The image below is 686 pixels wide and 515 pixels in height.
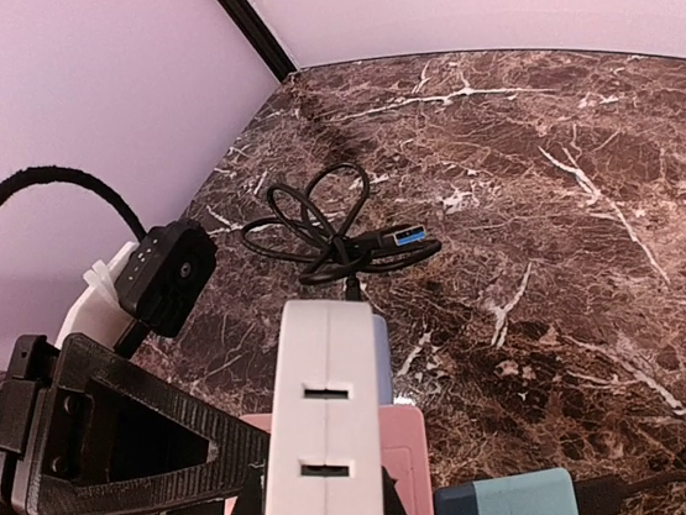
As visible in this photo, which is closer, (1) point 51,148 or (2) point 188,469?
(2) point 188,469

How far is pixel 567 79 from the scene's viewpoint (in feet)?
1.243

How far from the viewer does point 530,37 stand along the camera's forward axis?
445 millimetres

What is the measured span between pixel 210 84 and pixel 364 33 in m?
0.259

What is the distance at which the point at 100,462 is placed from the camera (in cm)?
11.2

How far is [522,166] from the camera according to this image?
0.349 meters

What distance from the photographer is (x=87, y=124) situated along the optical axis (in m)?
0.492

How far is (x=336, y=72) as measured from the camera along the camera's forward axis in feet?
1.994

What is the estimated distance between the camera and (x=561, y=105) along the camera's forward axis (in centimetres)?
36.4

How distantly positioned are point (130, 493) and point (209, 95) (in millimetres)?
653

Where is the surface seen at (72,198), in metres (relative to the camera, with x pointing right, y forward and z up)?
(-0.370, 0.496, 0.084)

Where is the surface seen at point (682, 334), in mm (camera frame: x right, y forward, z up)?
(222, 212, -48)

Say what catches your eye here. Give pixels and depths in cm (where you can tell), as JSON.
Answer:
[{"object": "coiled black USB cable", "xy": [338, 232]}, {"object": "white plug", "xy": [328, 442], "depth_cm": 6.0}]

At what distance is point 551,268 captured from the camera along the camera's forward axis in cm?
28.6

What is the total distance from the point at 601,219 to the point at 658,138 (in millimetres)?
109

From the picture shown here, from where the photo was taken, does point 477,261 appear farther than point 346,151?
No

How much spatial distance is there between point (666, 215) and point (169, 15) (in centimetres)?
68.3

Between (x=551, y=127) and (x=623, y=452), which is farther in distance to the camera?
(x=551, y=127)
